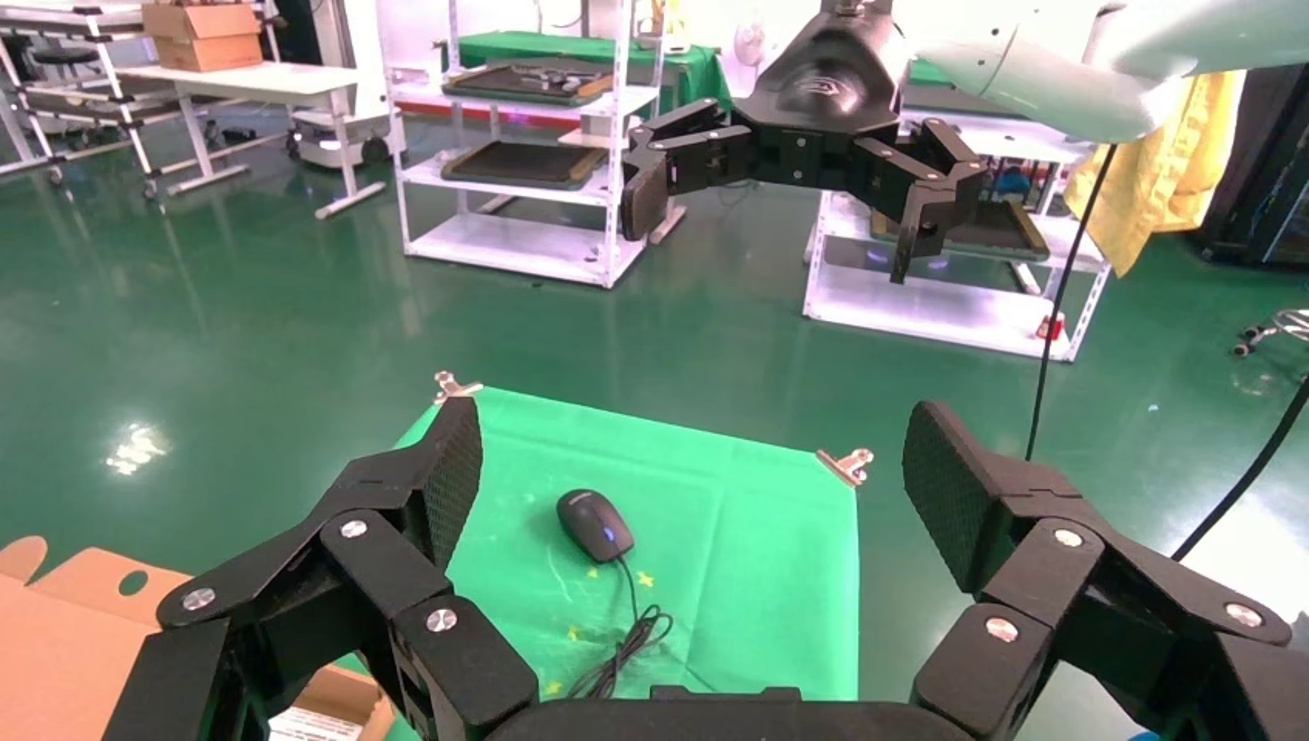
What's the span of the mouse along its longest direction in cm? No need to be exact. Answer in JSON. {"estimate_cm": 9}
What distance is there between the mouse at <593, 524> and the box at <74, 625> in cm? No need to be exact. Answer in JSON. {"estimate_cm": 48}
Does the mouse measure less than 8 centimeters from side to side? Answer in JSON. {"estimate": true}
